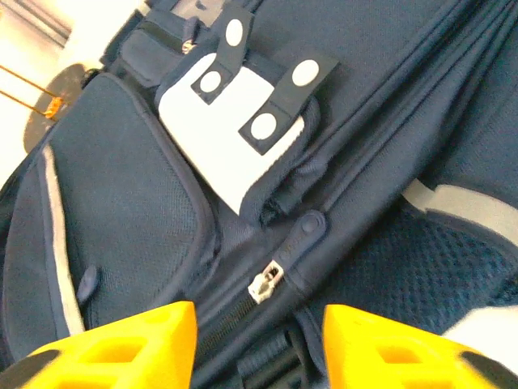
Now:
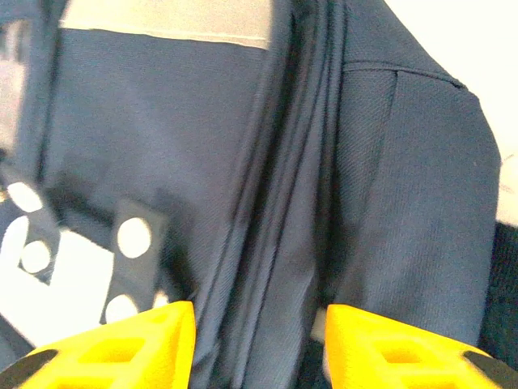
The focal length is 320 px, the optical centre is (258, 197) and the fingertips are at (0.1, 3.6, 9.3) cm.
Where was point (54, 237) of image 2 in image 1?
[233, 70]
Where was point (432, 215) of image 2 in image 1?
out of view
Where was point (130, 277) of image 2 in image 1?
[283, 101]
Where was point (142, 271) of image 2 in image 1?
[295, 99]
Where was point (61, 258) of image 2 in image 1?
[230, 86]
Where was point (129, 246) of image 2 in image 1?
[299, 77]
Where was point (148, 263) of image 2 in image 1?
[303, 94]
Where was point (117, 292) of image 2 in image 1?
[267, 110]
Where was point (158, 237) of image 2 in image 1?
[324, 74]
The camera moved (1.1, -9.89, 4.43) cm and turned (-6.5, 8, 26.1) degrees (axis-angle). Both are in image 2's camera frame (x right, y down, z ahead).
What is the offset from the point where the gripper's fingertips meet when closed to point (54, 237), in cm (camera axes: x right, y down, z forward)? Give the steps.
In image 1: (233, 70)
Lens distortion: small
Corrected for the turn = (233, 70) rotated by (6.5, -8, -26.1) degrees = (119, 59)
Shift in y = 59 − 237 = -178 px
Pixels from centre = 59 − 197 = -138 px
Depth = (focal length × move down − pixels from centre × move ahead) ÷ shift = (320 × (-9.89) − (-138) × 4.43) ÷ (-178) = (-3164.8 − (-611.34)) ÷ (-178) = -2553.46 ÷ (-178) = 14.3 cm
Right of the camera = (x − centre x) × depth ÷ focal length = (54 − 258) × 14.3 ÷ 320 = -9.1 cm
Down from the camera = (y − centre y) × depth ÷ focal length = (237 − 197) × 14.3 ÷ 320 = 1.8 cm
Offset = (right, down, depth) − fingertips = (-9.1, 1.8, 14.3) − (0.1, 3.6, 9.3) = (-9.2, -1.8, 5.0) cm
Is that point where the fingertips would close? no
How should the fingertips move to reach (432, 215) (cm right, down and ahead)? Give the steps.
In image 1: out of view, so can't triangulate
Estimated depth ≈ 8.7 cm
Right of the camera = (x − centre x) × depth ÷ focal length = (432 − 258) × 8.7 ÷ 320 = 4.7 cm
Down from the camera = (y − centre y) × depth ÷ focal length = (215 − 197) × 8.7 ÷ 320 = 0.5 cm
Offset = (right, down, depth) − fingertips = (4.7, 0.5, 8.7) − (0.1, 3.6, 9.3) = (4.6, -3.1, -0.6) cm
Is that point where the fingertips would close? no
